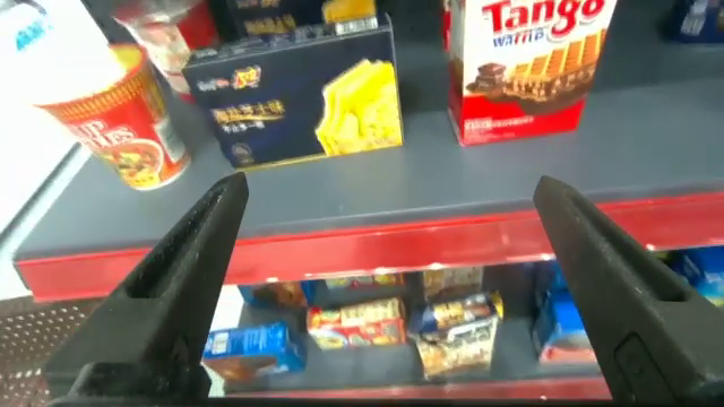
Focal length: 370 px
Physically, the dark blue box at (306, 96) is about 16 cm in length.
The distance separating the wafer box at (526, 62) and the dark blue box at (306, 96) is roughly 17 cm.
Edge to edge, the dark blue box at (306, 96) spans 11 cm.
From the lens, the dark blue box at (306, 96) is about 29 cm away.
